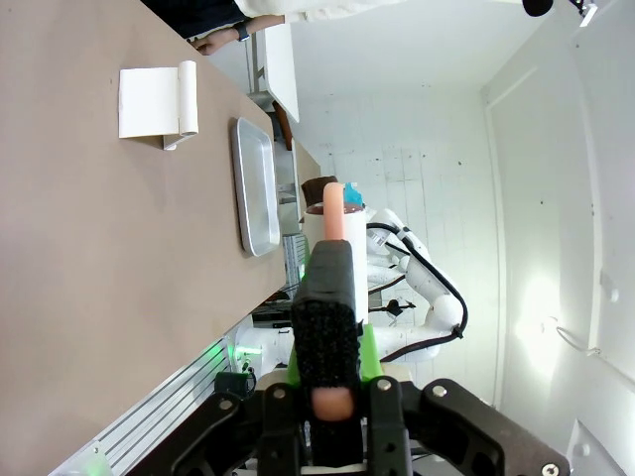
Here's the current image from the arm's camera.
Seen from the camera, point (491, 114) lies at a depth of 3.48m.
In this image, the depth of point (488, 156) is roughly 3.76m.
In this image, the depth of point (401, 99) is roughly 3.93m.
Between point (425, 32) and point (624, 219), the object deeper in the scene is point (425, 32).
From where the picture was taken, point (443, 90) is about 3.74m away.
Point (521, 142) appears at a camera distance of 2.88m.
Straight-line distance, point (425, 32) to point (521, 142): 1.35m.
